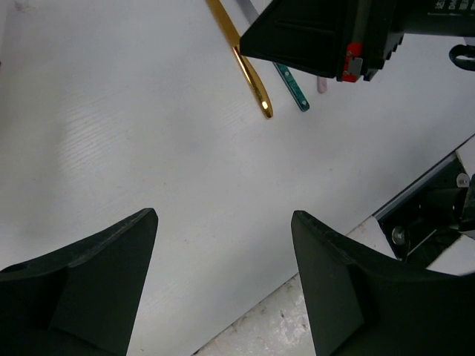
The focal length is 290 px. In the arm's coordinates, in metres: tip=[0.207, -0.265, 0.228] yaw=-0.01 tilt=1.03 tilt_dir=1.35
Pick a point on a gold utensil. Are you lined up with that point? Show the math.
Gold utensil: pixel (220, 14)
Spot straight below the gripper: (173, 215)
Error right in the picture ~ 0.050 m
Error up in the picture ~ 0.262 m
Picture right, in the arm's axes = (cos(yaw), sin(yaw)) = (cos(-0.01), sin(-0.01)) = (1.000, -0.010)
Picture up, in the arm's axes = (-sin(yaw), cos(yaw)) = (0.010, 1.000)
Move = error right * picture right + error up * picture up = 0.050 * (1.000, -0.010) + 0.262 * (0.010, 1.000) = (0.053, 0.262) m
Goal = tip + move = (0.207, -0.265) + (0.053, 0.262) = (0.260, -0.003) m
Distance to move = sqrt(0.053**2 + 0.262**2) = 0.267 m
Lined up (within 0.02 m)? 0.267 >= 0.02, so no
